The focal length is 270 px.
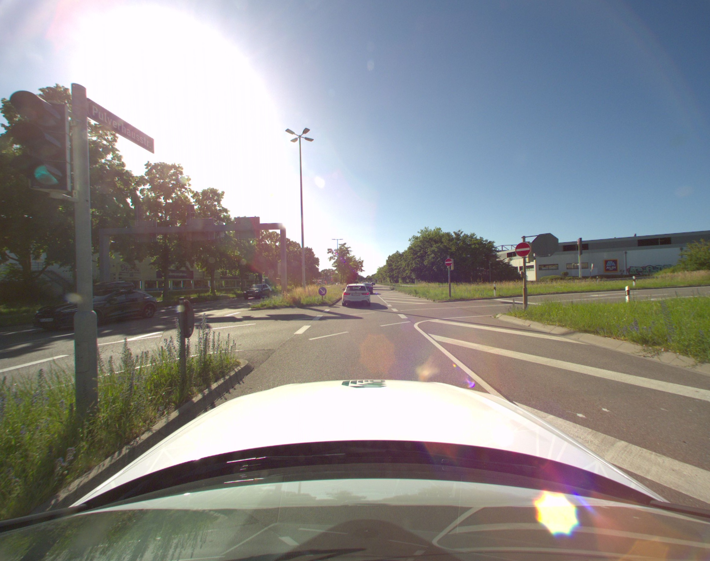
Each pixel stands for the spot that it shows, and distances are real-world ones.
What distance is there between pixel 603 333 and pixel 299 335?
25.6ft

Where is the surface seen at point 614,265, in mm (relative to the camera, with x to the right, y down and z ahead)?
(47992, -2595, 50107)

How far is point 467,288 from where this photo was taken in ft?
85.7

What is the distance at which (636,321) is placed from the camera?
6.63 meters

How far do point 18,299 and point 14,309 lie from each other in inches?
367

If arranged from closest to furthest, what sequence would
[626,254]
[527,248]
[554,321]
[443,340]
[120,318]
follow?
[443,340] < [554,321] < [527,248] < [120,318] < [626,254]

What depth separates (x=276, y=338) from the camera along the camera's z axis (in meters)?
7.25

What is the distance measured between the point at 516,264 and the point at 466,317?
62.9 metres

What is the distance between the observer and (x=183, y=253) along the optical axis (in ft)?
101

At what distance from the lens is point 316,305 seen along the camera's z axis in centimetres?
1733

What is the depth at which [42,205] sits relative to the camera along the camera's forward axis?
1901 cm

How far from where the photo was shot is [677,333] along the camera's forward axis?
5374mm

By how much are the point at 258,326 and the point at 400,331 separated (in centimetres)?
513

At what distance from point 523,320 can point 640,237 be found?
6045 centimetres

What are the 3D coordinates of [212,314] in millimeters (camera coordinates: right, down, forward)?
(-8116, 1932, 14639)

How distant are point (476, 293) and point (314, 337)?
1664cm

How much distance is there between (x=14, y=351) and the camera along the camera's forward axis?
7004 millimetres

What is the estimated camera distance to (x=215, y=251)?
3522cm

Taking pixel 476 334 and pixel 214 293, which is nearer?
pixel 476 334

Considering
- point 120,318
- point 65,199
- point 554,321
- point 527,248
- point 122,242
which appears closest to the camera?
point 65,199

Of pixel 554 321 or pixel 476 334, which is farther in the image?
pixel 554 321

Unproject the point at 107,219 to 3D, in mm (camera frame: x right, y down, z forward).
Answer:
(-20215, -4666, 21264)

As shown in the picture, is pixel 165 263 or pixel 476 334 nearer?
pixel 476 334
